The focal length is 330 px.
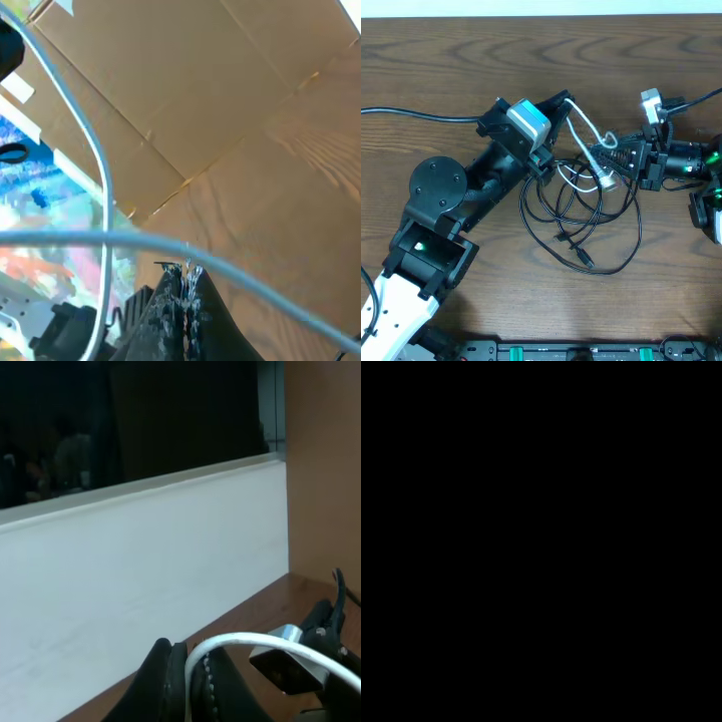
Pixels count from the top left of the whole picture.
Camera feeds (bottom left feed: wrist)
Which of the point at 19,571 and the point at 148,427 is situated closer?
the point at 19,571

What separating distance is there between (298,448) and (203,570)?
0.45 meters

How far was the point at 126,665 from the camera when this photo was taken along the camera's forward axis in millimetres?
669

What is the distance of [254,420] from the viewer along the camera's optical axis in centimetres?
93.6

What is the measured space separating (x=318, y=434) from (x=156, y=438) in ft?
1.44

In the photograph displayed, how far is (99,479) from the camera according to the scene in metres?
0.66

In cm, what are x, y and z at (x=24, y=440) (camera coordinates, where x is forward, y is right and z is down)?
(55.7, -26.4, -17.1)

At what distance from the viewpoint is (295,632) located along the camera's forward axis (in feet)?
0.68

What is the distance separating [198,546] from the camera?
75.5 cm

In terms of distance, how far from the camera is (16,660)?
1.705 ft

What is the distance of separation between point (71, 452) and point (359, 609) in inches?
30.43

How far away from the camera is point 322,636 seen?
0.21m

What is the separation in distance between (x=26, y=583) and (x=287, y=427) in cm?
77.4

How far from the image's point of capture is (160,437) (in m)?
0.73

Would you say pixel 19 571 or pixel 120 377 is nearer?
pixel 19 571

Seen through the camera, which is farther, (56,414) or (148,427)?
(148,427)

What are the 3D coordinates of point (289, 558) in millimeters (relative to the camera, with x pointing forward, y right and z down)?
(1035, 350, 56)

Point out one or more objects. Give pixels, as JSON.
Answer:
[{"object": "white cable", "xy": [307, 656]}]
